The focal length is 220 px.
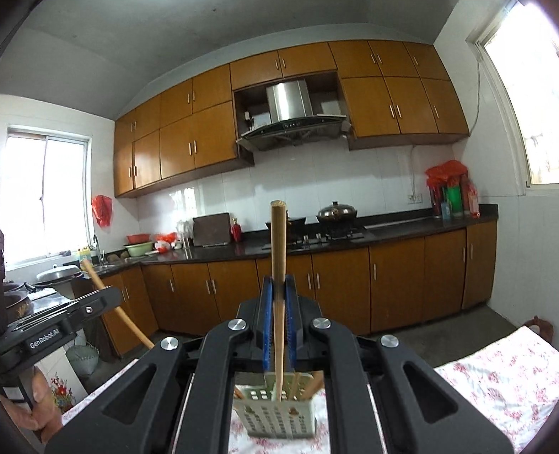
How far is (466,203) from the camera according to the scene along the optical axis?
131.3cm

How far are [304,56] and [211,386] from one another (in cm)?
199.4

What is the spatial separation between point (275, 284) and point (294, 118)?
1495 millimetres

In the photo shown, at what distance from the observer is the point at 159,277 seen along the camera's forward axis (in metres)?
1.62

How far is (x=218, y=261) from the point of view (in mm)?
1478

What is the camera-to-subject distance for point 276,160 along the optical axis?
6.233 ft

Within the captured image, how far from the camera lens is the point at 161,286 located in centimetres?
162.3

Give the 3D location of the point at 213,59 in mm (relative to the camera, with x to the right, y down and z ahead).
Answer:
(-631, -1612, 1581)

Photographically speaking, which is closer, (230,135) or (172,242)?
(230,135)

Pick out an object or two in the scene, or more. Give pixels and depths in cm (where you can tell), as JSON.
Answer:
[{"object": "red-flowered cloth", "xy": [492, 382]}, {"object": "round wooden chopstick", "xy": [278, 265]}, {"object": "table run brown kitchen cabinets", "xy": [396, 283], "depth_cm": 126.0}, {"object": "pale green perforated utensil holder", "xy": [279, 410], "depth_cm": 23.7}, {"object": "dark counter", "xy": [403, 227]}, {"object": "steel range hood", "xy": [290, 105], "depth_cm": 152.1}]

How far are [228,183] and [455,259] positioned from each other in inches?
79.09

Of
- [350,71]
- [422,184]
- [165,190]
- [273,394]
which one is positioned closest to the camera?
[273,394]

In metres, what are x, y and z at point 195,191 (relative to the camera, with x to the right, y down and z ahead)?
(-0.856, -0.363, 2.099)

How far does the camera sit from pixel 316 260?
53.12 inches

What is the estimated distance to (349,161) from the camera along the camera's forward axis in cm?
177.3

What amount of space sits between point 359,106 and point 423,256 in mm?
1150

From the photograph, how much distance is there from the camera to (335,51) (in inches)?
52.76

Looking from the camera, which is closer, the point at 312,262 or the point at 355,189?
the point at 312,262
